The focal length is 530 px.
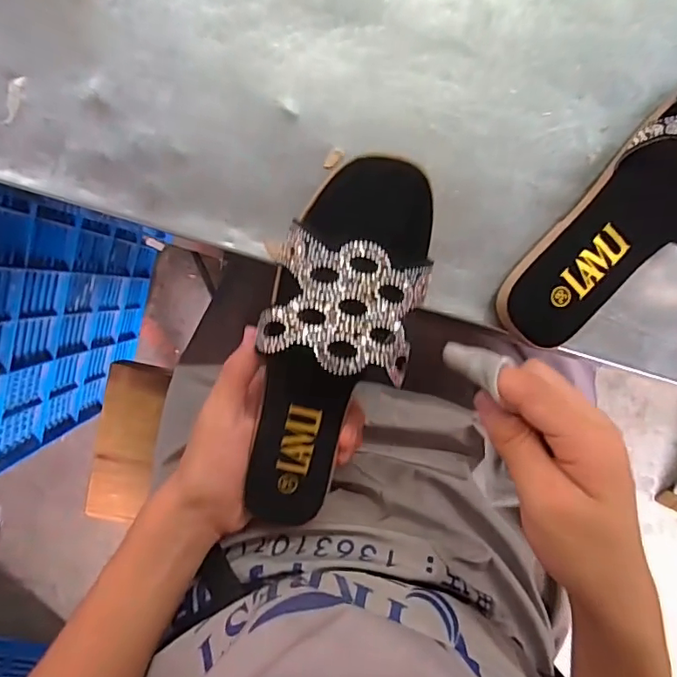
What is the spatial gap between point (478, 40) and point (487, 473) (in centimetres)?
26.0

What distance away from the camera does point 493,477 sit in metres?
0.303

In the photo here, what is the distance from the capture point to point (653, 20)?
322mm

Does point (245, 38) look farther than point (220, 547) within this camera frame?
No

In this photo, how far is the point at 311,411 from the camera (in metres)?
0.335

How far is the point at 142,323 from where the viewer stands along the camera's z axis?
1.073 metres

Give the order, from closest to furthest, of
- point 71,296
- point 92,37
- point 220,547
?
point 92,37 < point 220,547 < point 71,296

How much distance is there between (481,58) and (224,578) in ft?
1.255

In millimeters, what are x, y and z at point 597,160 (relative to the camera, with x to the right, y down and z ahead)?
(169, -116, 343)

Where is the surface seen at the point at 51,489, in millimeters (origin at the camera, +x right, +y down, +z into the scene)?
(-607, 321, 1116)

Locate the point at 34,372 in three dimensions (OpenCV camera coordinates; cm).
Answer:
(-38.5, 4.2, 66.6)

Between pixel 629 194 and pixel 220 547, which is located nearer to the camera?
pixel 629 194

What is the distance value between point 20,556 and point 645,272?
50.96 inches

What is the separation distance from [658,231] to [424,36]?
7.43 inches

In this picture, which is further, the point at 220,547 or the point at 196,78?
the point at 220,547

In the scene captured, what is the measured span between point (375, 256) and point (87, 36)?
21.7 centimetres

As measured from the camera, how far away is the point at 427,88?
32.4cm

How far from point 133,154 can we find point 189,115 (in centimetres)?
4.2

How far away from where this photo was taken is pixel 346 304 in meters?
0.283

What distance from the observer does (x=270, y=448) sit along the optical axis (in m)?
0.338

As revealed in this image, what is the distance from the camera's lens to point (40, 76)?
0.312m

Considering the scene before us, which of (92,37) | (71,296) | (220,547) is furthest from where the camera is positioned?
(71,296)

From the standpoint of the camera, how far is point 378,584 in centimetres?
31.7
